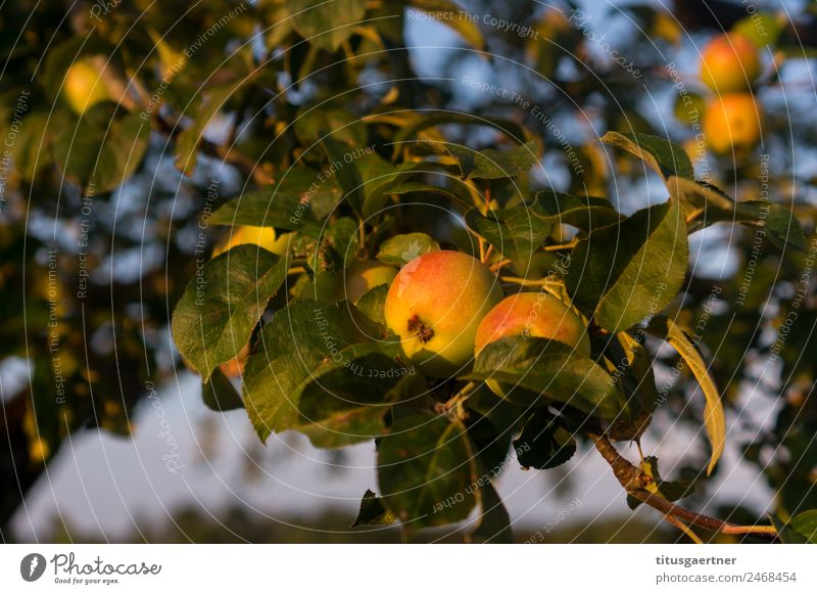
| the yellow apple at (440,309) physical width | 2.6 in. |
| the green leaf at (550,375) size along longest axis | 3.0 in. |
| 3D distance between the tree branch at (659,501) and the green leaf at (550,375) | 4.2 in. |
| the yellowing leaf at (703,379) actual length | 3.2 in. |
